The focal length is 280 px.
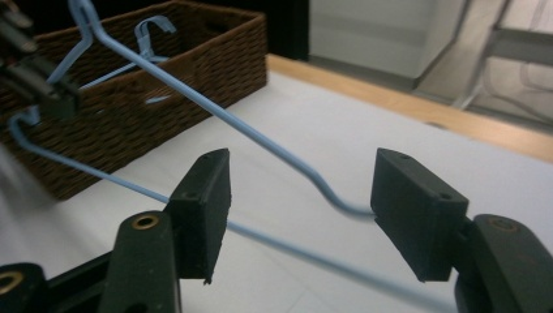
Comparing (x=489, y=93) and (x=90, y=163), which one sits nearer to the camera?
(x=90, y=163)

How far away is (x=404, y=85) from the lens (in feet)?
5.458

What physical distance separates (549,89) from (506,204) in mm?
1914

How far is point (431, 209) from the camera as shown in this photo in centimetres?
7.0

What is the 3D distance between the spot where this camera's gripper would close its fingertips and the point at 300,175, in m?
0.236

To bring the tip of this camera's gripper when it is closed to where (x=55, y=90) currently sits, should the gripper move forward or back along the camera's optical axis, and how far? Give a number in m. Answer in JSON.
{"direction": "forward", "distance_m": 0.073}

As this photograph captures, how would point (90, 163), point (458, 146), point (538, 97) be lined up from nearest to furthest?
point (90, 163)
point (458, 146)
point (538, 97)

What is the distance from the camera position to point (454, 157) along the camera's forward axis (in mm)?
352

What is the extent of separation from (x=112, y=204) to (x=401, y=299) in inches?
12.50

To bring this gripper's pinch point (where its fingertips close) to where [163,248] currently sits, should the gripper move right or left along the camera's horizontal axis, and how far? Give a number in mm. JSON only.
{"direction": "left", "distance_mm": 32}

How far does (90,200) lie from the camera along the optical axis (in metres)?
0.338

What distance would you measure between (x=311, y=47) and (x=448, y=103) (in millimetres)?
927

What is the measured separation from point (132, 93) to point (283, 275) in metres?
0.273

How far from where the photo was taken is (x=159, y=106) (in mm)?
378

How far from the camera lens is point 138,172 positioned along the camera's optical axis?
1.204ft

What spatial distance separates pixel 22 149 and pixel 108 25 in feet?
1.082

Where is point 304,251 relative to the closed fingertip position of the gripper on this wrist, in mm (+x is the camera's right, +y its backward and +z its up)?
(19, -160, -85)

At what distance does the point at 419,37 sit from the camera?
4.983 ft

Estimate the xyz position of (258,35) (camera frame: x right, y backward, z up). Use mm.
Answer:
(-27, -455, 193)

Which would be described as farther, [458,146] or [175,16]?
[175,16]

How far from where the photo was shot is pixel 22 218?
0.323 metres

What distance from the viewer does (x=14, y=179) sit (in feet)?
1.217

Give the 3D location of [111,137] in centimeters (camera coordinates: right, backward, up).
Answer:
(-20.4, -35.1, 2.3)

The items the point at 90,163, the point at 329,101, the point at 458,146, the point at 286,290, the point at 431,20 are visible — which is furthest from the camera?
the point at 431,20

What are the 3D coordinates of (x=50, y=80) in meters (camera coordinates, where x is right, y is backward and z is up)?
(-0.150, -0.187, 0.050)

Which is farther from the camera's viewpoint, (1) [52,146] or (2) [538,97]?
(2) [538,97]

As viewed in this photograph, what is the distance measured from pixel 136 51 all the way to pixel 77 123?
31.8 centimetres
